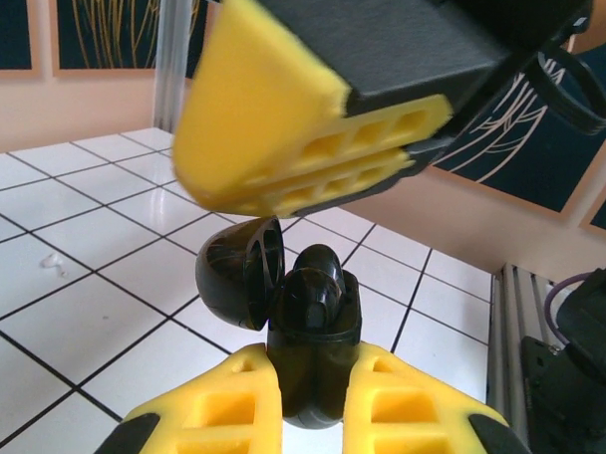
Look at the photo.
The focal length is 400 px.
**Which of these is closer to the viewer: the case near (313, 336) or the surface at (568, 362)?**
the case near (313, 336)

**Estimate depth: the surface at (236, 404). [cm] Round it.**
7 centimetres

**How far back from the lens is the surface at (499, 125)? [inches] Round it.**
24 inches

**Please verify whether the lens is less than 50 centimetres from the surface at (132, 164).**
no

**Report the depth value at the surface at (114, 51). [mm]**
682 millimetres

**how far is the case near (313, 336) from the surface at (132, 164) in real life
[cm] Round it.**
64 centimetres

